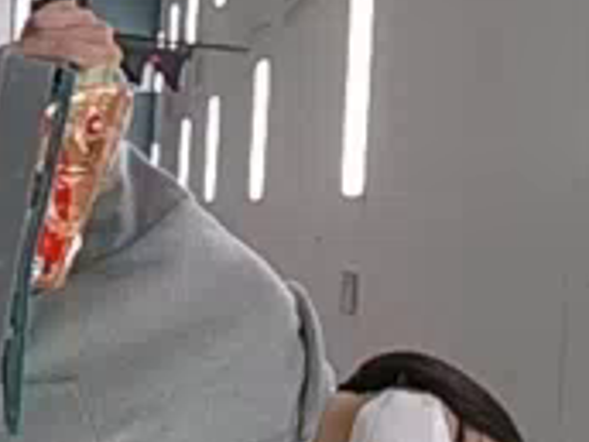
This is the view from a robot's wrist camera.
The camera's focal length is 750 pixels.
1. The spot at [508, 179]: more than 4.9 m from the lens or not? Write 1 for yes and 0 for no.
0
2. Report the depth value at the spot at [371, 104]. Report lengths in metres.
Close to 4.36 m.
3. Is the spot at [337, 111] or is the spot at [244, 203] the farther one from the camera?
The spot at [244, 203], I'd say.
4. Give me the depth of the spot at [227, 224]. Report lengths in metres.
Estimated at 7.81 m.
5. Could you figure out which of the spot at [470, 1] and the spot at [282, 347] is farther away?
The spot at [470, 1] is deeper.
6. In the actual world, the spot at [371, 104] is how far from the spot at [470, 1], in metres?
Somewhere around 1.09 m.
